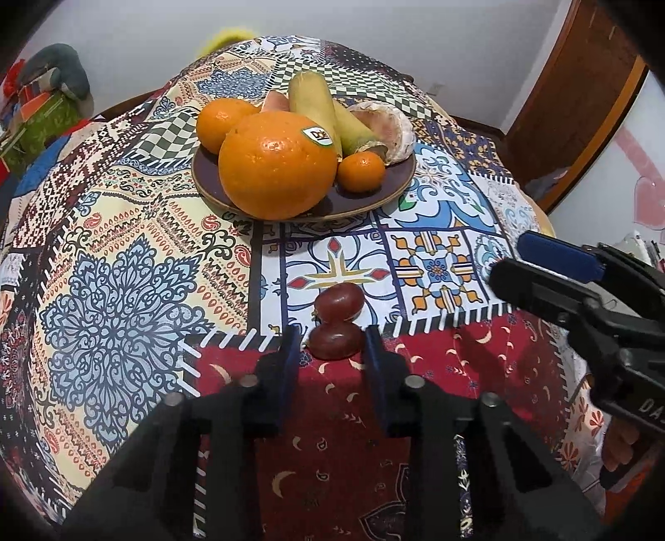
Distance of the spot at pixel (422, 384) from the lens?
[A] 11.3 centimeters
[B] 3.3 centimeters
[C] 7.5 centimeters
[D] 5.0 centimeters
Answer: C
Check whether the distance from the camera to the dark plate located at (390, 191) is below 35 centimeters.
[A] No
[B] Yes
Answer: B
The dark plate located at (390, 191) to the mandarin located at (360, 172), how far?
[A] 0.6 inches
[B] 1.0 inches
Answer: B
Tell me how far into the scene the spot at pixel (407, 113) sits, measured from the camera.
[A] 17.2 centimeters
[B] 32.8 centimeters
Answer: B
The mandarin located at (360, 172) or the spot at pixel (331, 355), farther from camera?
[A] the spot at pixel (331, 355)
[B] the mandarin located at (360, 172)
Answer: B
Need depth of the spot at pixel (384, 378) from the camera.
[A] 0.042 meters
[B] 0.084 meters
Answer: B
